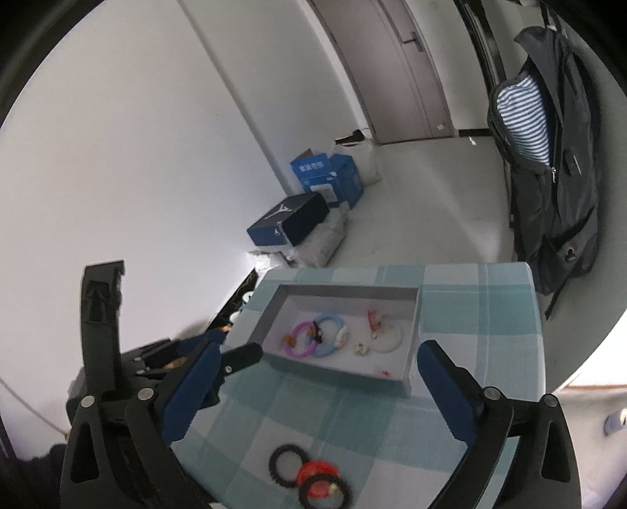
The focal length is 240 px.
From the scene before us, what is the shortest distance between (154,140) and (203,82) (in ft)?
1.34

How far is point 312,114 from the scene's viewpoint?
1.50m

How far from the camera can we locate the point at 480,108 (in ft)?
4.54

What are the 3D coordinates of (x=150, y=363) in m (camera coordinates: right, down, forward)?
(-0.153, 0.083, 0.167)

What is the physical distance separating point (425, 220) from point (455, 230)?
17.2 cm

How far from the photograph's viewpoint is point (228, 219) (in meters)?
1.07

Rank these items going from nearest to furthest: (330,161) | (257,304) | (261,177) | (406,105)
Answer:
(257,304) → (261,177) → (330,161) → (406,105)

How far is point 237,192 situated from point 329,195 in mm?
545

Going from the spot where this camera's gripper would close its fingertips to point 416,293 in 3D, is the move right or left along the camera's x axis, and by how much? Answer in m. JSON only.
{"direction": "right", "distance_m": 0.094}

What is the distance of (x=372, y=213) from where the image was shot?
128.6cm

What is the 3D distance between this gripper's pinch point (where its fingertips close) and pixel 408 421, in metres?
0.15

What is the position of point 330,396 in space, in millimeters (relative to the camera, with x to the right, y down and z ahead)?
(11, 137, 240)

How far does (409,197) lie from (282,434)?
1311mm

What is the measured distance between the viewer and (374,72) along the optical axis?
1623 millimetres

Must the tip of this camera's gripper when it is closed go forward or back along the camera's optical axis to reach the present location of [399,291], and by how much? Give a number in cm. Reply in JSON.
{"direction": "forward", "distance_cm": 10.6}

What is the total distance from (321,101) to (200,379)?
6.632 feet

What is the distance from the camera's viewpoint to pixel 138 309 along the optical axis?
75.5cm

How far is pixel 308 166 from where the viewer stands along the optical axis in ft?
4.24

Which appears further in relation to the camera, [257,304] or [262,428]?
[257,304]

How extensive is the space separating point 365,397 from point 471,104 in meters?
2.34

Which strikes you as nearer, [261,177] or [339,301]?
[339,301]

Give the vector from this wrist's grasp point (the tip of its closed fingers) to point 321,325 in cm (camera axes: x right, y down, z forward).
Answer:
(0.1, 3.4, 18.5)

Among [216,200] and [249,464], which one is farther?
[216,200]

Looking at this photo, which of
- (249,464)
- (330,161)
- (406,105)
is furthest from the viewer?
(406,105)

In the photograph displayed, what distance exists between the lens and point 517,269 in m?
0.23

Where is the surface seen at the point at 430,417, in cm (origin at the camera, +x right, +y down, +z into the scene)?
(10.3, 13.7, 18.0)

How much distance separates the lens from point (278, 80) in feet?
3.94
